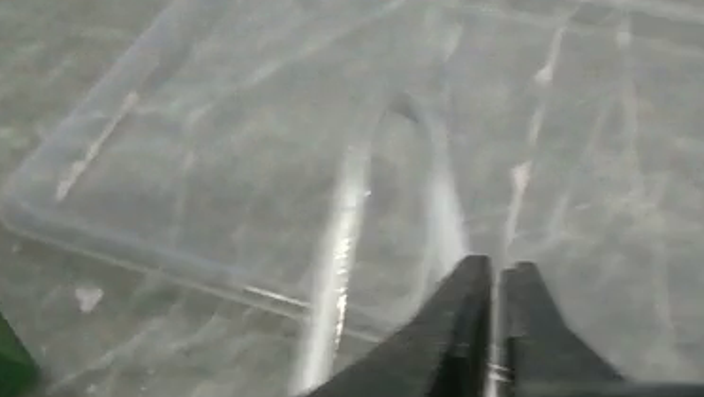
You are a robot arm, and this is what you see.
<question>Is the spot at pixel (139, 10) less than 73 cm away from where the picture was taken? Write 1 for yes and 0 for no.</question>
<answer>1</answer>
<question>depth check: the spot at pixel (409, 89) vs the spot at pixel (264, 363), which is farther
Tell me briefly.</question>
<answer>The more distant is the spot at pixel (409, 89).</answer>
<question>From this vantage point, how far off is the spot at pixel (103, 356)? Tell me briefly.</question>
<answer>Maybe 38.4 cm.</answer>
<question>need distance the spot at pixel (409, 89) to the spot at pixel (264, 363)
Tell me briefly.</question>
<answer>Around 17.1 cm, point to point.</answer>
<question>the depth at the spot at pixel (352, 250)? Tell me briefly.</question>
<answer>Depth: 39.4 cm.</answer>
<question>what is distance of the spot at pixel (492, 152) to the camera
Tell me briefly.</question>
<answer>About 41.7 cm.</answer>
